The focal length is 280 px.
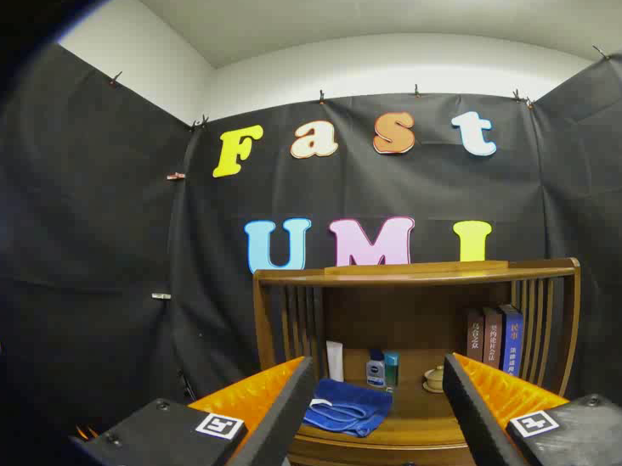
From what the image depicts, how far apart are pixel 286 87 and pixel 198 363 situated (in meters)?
1.887

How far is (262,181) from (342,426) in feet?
3.799

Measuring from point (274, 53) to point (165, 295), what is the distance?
206.5 centimetres

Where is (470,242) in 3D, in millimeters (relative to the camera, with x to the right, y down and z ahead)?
(606, 38, 943)

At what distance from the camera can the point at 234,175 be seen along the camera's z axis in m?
1.356

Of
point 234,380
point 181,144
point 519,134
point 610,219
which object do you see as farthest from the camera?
point 181,144

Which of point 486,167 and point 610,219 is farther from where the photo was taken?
point 486,167

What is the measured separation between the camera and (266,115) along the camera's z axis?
1.420 metres

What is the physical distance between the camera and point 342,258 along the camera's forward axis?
1085mm

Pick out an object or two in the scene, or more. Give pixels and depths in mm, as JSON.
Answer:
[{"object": "countertop", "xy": [416, 429], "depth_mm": 401}, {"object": "small cup", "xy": [434, 378], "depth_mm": 556}, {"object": "folded blue towel", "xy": [348, 410], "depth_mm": 460}, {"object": "brown wooden cabinet", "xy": [416, 327], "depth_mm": 680}, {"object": "white box", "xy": [335, 360], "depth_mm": 677}]

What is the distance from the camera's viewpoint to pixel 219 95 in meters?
1.772

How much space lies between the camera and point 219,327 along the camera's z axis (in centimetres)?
120.6

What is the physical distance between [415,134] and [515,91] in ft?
2.692

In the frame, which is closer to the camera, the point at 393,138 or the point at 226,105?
the point at 393,138

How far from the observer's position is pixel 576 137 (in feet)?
2.339

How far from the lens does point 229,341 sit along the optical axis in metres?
1.189

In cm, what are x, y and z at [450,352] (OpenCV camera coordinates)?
(36.6, 38.3, 62.7)

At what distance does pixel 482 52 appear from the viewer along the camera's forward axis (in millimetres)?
1259
